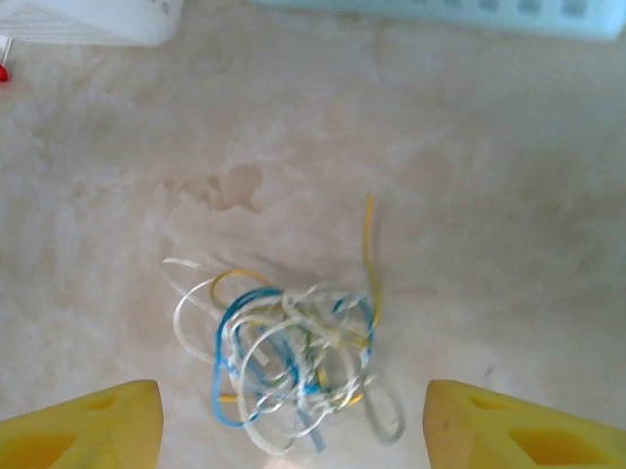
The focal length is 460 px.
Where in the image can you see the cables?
[284, 358]

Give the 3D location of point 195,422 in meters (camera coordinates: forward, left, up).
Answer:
(0.235, 0.062, -0.099)

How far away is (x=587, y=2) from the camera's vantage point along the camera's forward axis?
15.2 centimetres

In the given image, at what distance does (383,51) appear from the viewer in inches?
8.62

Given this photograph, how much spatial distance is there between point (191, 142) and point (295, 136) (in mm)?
75

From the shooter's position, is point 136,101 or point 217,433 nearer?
point 217,433

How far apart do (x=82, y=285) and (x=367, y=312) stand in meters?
0.208

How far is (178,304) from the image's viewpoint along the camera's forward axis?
10.05 inches

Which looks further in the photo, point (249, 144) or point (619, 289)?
point (249, 144)

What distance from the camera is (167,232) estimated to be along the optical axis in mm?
270

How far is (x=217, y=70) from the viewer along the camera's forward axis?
273 millimetres

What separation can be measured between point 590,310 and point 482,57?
0.110 m

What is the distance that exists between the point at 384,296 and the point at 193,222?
12.3 cm

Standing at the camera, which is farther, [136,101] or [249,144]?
[136,101]

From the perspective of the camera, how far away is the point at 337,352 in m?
0.204

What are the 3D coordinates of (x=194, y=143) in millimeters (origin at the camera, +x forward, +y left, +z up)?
(272, 72, 55)

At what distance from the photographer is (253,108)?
25.3cm

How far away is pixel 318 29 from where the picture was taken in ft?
0.787
